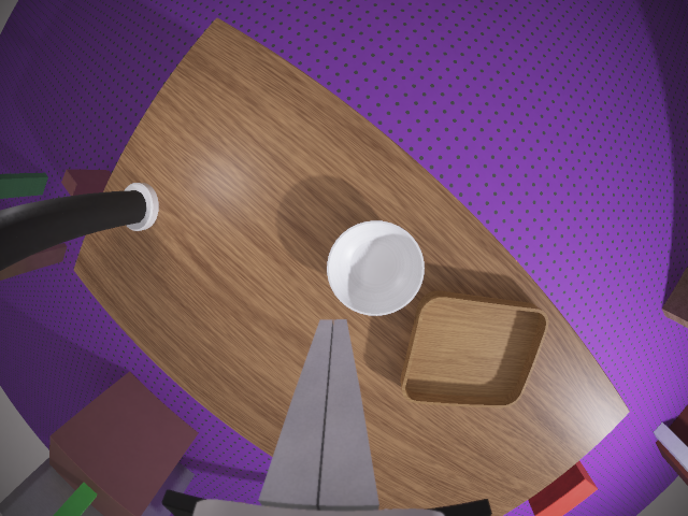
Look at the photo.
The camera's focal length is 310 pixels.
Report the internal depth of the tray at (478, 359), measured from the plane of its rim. 0.027m
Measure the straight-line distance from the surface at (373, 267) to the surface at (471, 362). 0.246m
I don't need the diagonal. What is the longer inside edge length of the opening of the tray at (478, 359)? 0.223m
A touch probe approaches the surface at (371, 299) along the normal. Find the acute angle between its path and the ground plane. 43 deg
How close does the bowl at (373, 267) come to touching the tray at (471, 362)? 0.025m
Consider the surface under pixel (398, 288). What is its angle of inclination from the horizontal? 44 deg
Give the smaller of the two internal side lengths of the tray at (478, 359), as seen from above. 0.187m
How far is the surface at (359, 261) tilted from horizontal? 1 deg
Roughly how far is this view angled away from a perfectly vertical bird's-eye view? 12 deg
